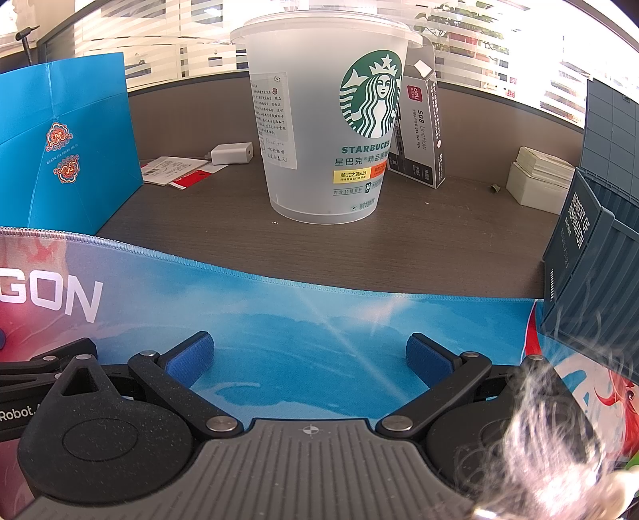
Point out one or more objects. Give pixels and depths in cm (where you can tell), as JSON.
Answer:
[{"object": "white card box", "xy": [539, 182], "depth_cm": 29.0}, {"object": "white charger", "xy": [233, 153], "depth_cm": 38.4}, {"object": "dark blue-grey crate", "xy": [599, 224]}, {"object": "pen box", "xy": [421, 128], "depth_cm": 28.1}, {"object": "AGON mouse mat", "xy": [304, 320], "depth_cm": 17.2}]

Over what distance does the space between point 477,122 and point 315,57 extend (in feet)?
0.90

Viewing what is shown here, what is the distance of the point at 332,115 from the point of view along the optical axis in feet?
0.65

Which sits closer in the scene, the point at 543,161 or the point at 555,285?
the point at 555,285

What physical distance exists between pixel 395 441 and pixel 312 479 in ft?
0.06

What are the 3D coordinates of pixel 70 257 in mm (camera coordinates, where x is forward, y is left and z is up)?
(152, 159, 6)

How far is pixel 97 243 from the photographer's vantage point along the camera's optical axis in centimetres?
16.0

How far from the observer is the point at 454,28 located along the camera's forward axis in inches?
12.87

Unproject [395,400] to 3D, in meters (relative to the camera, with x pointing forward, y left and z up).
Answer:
(0.132, -0.042, -0.066)

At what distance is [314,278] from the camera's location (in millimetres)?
207

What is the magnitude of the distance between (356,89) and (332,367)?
0.18 m

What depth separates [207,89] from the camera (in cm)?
36.4

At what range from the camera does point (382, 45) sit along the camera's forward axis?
0.17 meters

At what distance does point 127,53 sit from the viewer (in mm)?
488

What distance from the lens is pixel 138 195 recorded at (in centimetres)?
32.9

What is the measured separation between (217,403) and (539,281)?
259 mm

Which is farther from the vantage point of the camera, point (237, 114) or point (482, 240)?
point (237, 114)

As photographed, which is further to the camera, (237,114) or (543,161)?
(237,114)
